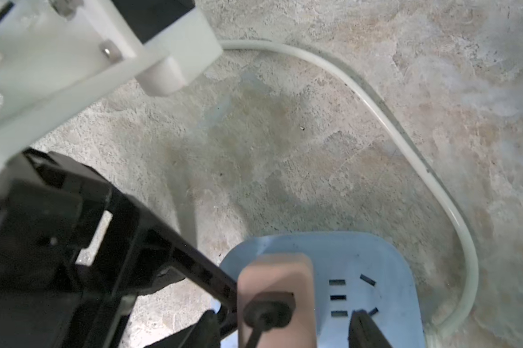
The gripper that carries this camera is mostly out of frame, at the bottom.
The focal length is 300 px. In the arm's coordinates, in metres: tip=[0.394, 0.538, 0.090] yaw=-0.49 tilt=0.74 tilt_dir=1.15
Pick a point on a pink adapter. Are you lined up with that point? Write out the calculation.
Pink adapter: at (277, 333)
Where the gripper would land, going straight down: (279, 329)
Offset right in the picture: about -0.001 m
Offset up in the picture: about 0.000 m
Picture right, in the arm's axes = (cos(yaw), sin(yaw)) = (cos(-0.49), sin(-0.49)) = (0.882, -0.471)
Picture up, in the arm's axes = (-sin(yaw), cos(yaw)) = (0.471, 0.882)
Move = offset right * picture right + offset up * picture up = -0.001 * (0.882, -0.471) + 0.000 * (0.471, 0.882) = (-0.001, 0.000) m
New position = tip + move = (0.394, 0.538) + (-0.001, 0.000) = (0.393, 0.538) m
Length of the move = sqrt((-0.001)^2 + 0.000^2) = 0.001 m
Lined up (within 0.02 m)? 0.001 < 0.02, so yes
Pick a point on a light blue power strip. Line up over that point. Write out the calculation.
Light blue power strip: at (387, 264)
Where the gripper would land, going straight down: (279, 329)
Offset right in the picture: about 0.047 m
Offset up in the picture: about 0.017 m
Picture right, in the arm's axes = (cos(yaw), sin(yaw)) = (cos(-0.49), sin(-0.49)) = (0.882, -0.471)
Picture up, in the arm's axes = (-sin(yaw), cos(yaw)) = (0.471, 0.882)
Move = offset right * picture right + offset up * picture up = 0.047 * (0.882, -0.471) + 0.017 * (0.471, 0.882) = (0.049, -0.007) m
New position = tip + move = (0.394, 0.538) + (0.049, -0.007) = (0.443, 0.531) m
Length of the move = sqrt(0.049^2 + (-0.007)^2) = 0.049 m
Already lined up (within 0.02 m)? 0.049 >= 0.02, so no
